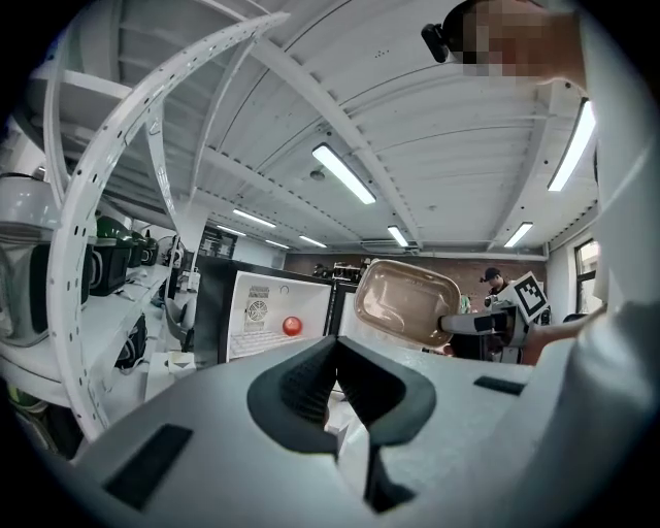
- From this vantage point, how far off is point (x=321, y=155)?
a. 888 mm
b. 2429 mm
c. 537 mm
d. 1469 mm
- d
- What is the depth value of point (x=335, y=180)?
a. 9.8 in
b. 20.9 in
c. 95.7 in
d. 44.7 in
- c
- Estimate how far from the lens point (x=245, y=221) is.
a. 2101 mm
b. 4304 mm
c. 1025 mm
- b
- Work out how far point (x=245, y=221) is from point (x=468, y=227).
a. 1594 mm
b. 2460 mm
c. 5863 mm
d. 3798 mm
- c
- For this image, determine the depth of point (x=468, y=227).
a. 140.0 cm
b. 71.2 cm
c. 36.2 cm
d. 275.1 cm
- d
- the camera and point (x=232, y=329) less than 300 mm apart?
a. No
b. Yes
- a
